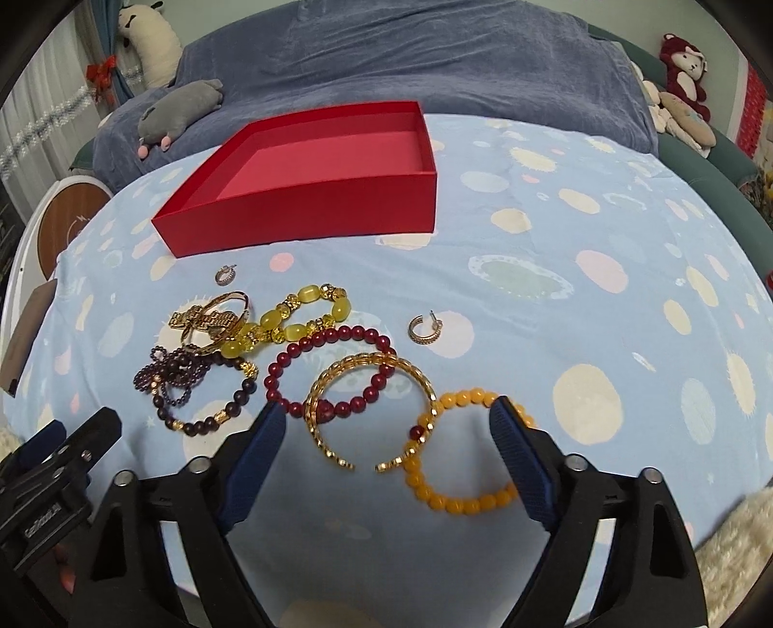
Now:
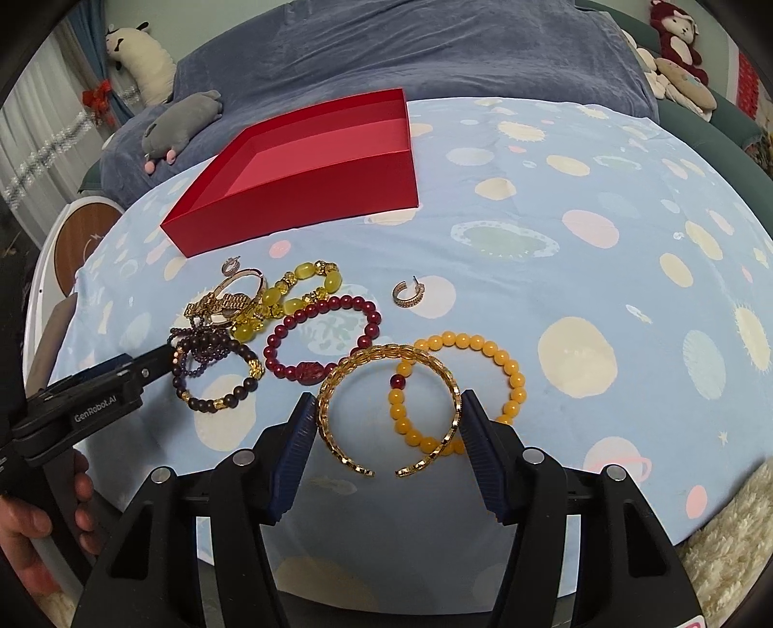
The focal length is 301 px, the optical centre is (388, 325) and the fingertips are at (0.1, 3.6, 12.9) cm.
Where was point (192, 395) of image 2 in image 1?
[179, 419]
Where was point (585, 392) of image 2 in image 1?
[594, 438]
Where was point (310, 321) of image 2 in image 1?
[317, 351]
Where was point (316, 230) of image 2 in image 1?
[323, 246]
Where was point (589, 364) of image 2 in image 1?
[599, 411]
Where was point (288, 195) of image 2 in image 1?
[297, 205]
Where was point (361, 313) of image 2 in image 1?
[374, 346]
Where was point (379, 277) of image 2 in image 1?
[393, 308]
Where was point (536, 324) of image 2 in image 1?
[551, 370]
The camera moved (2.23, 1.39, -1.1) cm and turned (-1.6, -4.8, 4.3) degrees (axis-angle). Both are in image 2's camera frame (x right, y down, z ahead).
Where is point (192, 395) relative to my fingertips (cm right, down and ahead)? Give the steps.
In image 1: (179, 419)
Lens distortion: significant, but it mostly cancels in the depth
Corrected for the turn = (179, 419) rotated by (1.6, 4.8, -4.3) degrees = (223, 419)
Disparity in x = 223 - 192 = 31 px
Pixels from centre = 223 - 388 = -165 px
Depth = (focal length · move right - pixels from centre · move ahead) / disparity = (301 · 2.23 - (-165) · (-1.1)) / 31 = (671.23 - 181.5) / 31 = 489.73 / 31 = 15.8 cm
Right of the camera ≈ -12.5 cm
Down from the camera ≈ 4.5 cm
From the fingertips = (right, down, depth) - fingertips = (-12.5, 4.5, 15.8) - (0.1, 3.6, 12.9) = (-12.6, 0.9, 2.9) cm
Would the fingertips close on that exact spot? no
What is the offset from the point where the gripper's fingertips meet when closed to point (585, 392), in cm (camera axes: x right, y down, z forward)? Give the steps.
In image 1: (594, 438)
Lens distortion: too large to triangulate
Depth ≈ 12.2 cm
Right of the camera ≈ 9.7 cm
Down from the camera ≈ 3.3 cm
From the fingertips = (right, down, depth) - fingertips = (9.7, 3.3, 12.2) - (0.1, 3.6, 12.9) = (9.6, -0.3, -0.7) cm
Would the fingertips close on that exact spot? no
